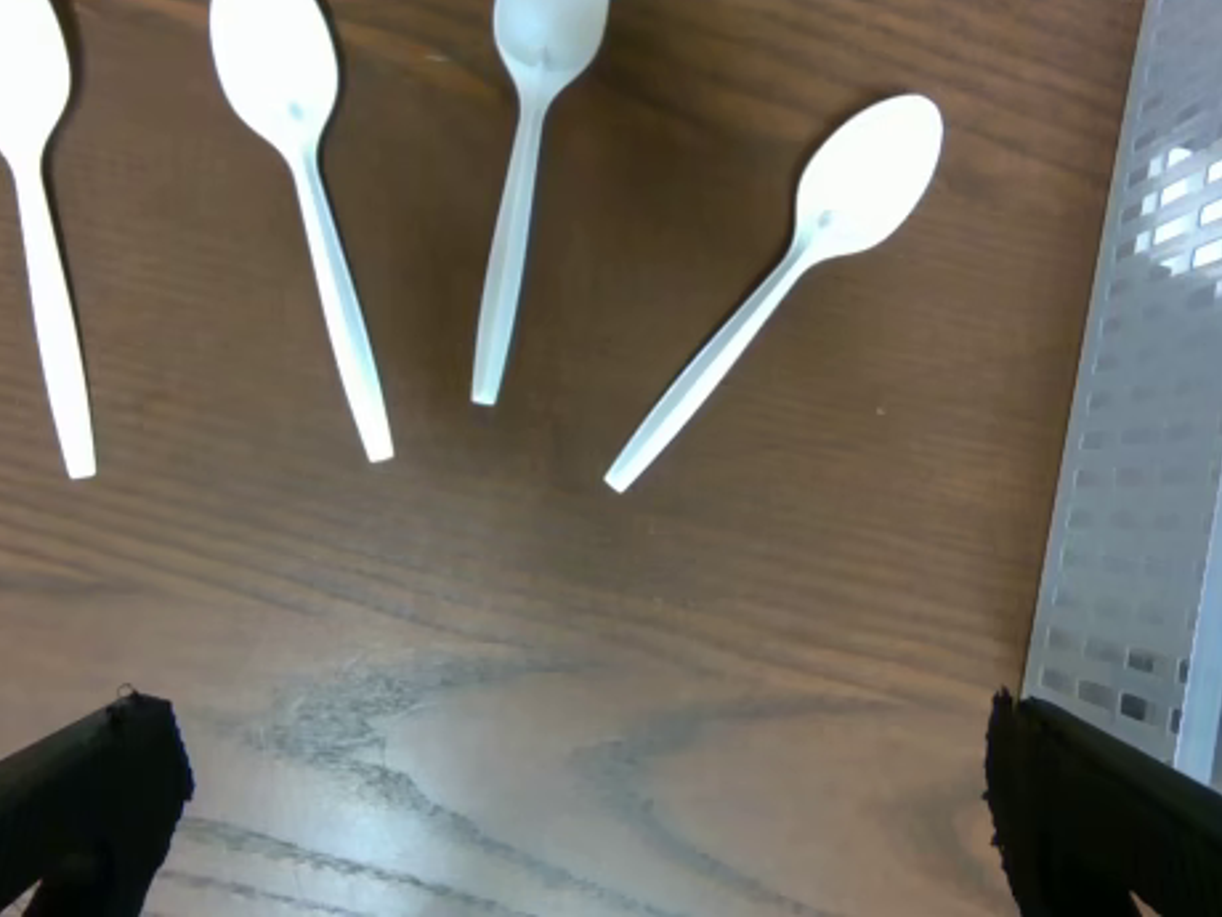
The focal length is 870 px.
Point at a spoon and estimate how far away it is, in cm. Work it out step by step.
Location: (867, 176)
Opposite edges: (610, 485), (930, 101)
Size in pixels = sqrt((930 - 610)^2 + (485 - 101)^2) = 500 px
Actual size: about 17.1 cm
Depth = focal length * actual size / size in pixels = 870 * 17.1 / 500 = 29.8 cm
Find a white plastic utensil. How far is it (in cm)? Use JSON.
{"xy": [277, 62], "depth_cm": 28.0}
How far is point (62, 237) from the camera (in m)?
0.277
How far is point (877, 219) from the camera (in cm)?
29.6
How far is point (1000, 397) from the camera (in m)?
0.304
